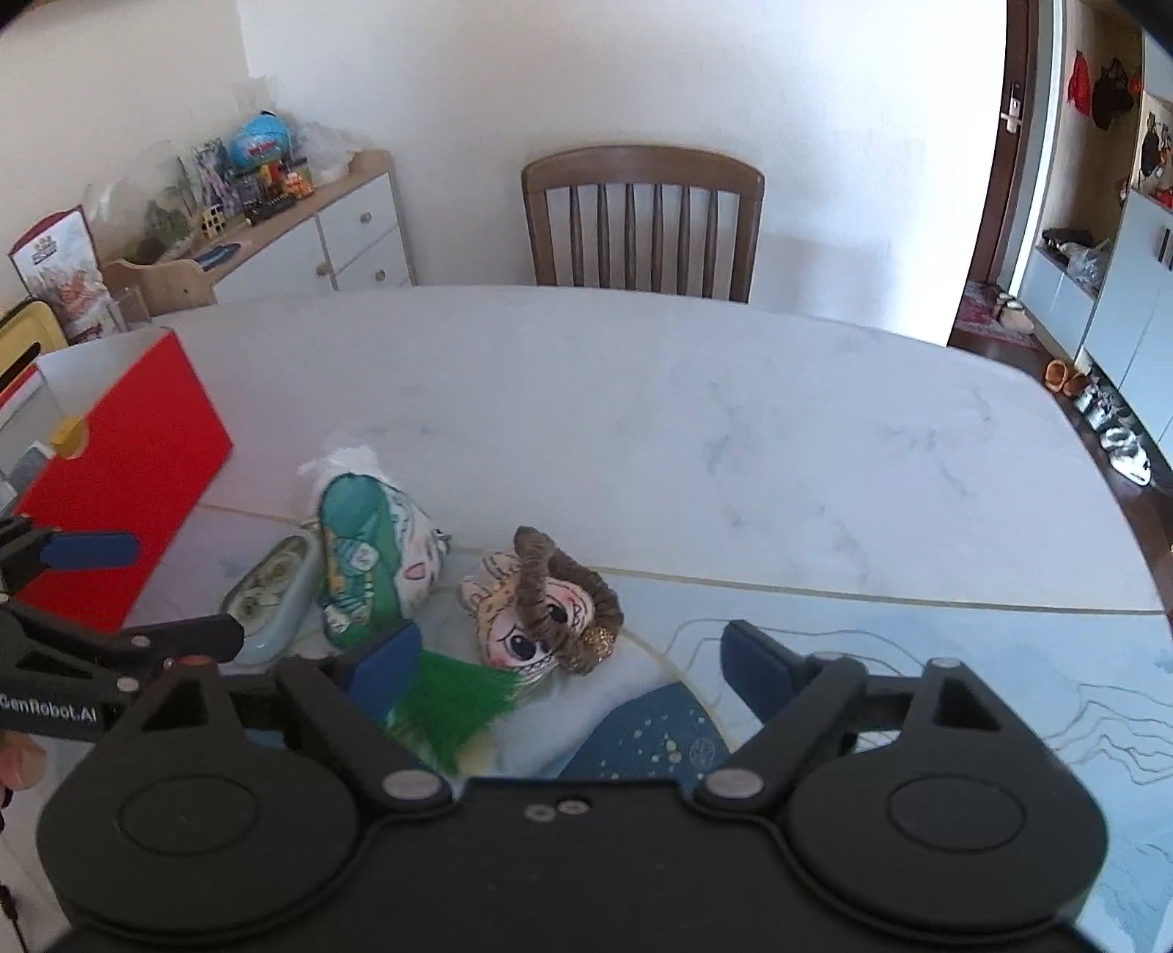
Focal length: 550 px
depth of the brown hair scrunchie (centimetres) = 21.2
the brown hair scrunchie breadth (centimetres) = 5.3
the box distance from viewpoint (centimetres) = 24.8
